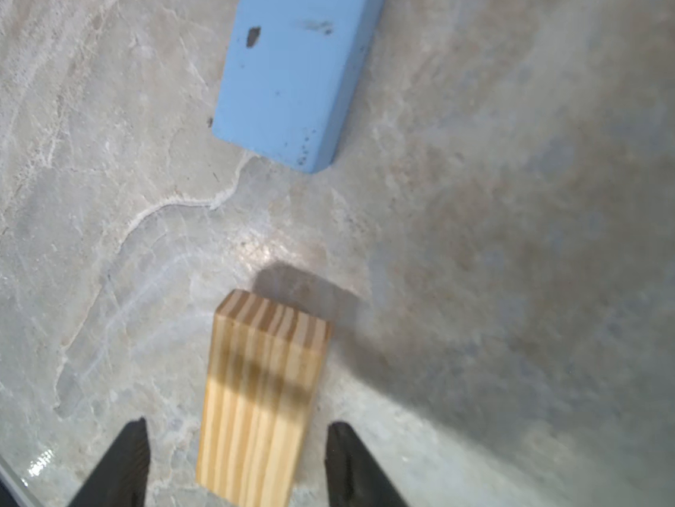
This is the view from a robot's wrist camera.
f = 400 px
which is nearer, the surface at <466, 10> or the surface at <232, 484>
the surface at <466, 10>
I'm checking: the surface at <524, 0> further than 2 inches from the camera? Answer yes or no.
yes
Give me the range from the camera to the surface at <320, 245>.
4.4 inches
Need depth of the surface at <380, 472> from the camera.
3.2 inches
